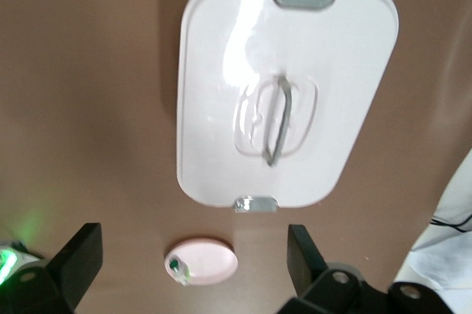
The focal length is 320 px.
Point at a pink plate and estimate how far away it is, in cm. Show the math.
Location: (210, 260)
Edge pixels: (164, 263), (237, 260)
Size in the image = sqrt((237 - 164)**2 + (263 - 260)**2) = 73 px
Real size ~ 18.5 cm
Distance = focal length * real size / size in the image = 320 * 18.5 / 73 = 81.1 cm
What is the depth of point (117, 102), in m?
0.540
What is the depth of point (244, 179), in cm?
44.7
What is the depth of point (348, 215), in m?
0.742
